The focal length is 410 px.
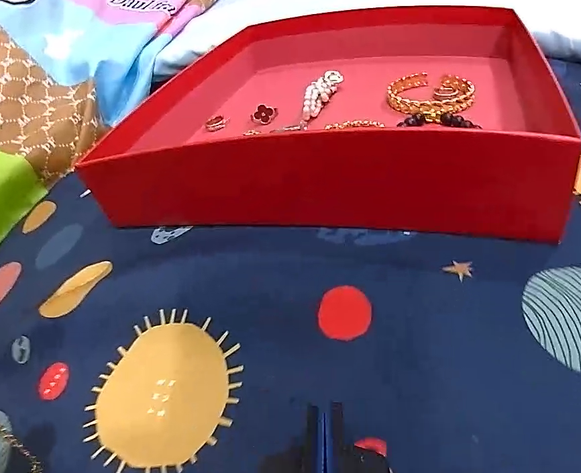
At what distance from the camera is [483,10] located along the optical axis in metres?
0.281

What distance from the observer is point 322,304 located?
15.4cm

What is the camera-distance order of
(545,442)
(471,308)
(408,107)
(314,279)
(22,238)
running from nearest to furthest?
(545,442)
(471,308)
(314,279)
(408,107)
(22,238)

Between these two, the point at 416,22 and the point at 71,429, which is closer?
the point at 71,429

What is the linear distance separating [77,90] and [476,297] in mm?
462

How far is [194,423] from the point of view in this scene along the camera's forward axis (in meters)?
0.132

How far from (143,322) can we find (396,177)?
123 mm

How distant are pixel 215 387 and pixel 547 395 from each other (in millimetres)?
114

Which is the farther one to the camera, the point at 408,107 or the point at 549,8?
the point at 549,8

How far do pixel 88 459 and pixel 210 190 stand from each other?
0.128 meters

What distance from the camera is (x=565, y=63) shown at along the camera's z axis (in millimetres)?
284

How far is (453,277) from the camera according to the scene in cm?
14.6

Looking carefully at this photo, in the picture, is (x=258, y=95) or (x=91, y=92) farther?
(x=91, y=92)

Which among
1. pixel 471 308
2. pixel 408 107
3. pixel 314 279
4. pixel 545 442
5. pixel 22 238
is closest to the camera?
pixel 545 442

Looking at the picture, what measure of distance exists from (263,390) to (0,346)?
17.5 cm

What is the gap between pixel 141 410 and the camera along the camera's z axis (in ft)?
0.465

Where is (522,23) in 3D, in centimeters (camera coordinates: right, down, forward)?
(15.4, -15.8, 23.1)

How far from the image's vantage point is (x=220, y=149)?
17.1cm

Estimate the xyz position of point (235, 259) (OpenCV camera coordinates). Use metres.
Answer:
(-0.025, 0.010, 0.186)

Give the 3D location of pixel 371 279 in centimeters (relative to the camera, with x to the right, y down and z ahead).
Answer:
(3.1, 1.6, 15.5)

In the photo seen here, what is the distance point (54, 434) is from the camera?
0.143m

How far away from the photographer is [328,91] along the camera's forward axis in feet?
0.942

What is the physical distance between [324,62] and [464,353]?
0.310m
